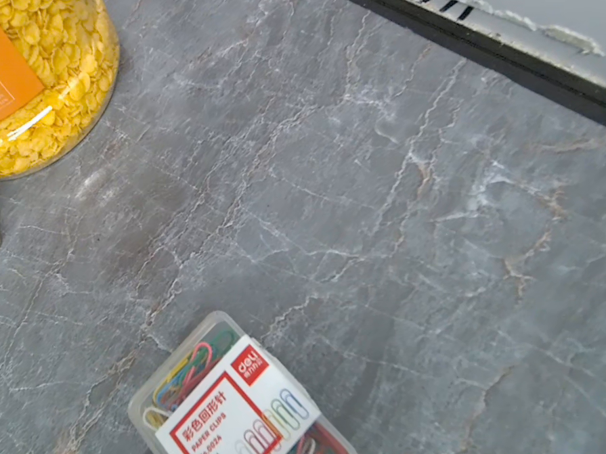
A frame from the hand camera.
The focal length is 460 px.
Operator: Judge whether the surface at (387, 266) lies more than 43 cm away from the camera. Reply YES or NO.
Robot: NO
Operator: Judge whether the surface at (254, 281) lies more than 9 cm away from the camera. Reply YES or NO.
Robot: YES
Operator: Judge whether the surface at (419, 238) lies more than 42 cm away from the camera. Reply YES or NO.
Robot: NO
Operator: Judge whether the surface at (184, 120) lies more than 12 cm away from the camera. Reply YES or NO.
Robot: YES
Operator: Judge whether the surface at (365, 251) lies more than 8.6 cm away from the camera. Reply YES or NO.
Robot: YES
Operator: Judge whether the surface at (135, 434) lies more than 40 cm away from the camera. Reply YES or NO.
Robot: NO
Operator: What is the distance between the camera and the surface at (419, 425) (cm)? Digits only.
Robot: 17.7
